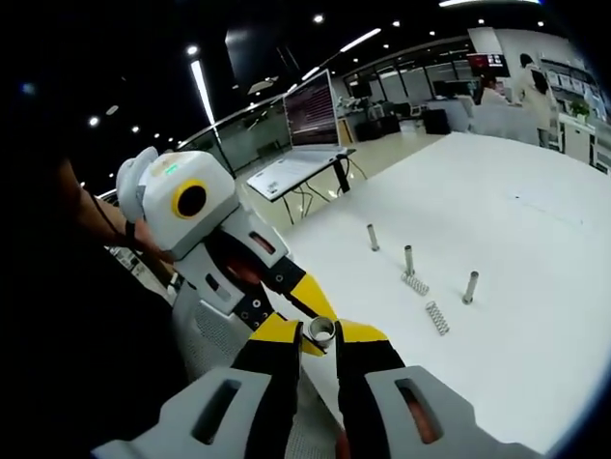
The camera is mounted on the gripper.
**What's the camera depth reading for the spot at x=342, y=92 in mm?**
4994 mm

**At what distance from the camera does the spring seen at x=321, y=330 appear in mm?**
132 mm

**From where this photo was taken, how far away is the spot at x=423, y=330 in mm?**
216 mm

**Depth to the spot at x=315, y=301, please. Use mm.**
136 mm

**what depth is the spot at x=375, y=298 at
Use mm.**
299 mm

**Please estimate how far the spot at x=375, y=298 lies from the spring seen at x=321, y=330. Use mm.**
198 mm

